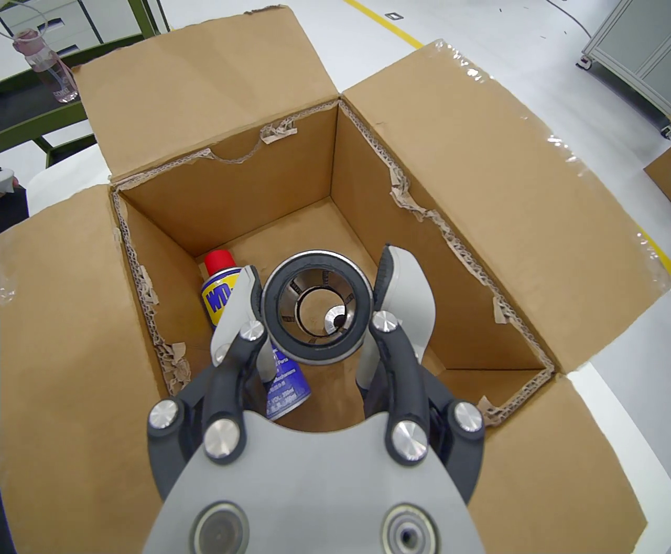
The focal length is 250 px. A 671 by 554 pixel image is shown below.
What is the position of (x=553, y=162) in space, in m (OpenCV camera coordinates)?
(0.186, -0.084, 0.190)

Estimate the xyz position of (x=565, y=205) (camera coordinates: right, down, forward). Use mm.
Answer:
(186, -47, 181)

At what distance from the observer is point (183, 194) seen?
0.807ft

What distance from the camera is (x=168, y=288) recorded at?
212mm

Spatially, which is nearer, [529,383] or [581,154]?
[529,383]

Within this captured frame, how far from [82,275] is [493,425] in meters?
0.298

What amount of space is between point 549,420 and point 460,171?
19.0cm

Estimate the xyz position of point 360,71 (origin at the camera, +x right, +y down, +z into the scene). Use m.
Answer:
(0.222, -1.269, 1.586)

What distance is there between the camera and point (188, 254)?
325 millimetres

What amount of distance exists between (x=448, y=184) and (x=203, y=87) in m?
0.237

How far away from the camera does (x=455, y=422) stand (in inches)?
2.53

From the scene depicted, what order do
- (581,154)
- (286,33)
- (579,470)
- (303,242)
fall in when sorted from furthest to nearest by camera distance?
1. (581,154)
2. (303,242)
3. (286,33)
4. (579,470)

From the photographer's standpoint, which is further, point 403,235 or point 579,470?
point 403,235

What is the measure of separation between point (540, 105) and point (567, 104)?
10.49 inches

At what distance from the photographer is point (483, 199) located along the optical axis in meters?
0.194

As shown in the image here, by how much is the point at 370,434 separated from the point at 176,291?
0.222 m

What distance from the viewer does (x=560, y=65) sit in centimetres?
180.0

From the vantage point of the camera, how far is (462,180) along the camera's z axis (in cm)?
20.1

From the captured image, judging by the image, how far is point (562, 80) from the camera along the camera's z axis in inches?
67.64

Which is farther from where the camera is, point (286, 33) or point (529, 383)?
point (286, 33)

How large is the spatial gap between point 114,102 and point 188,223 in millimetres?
127

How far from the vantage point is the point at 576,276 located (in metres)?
0.168

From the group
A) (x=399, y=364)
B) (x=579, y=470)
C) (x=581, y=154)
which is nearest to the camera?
(x=399, y=364)
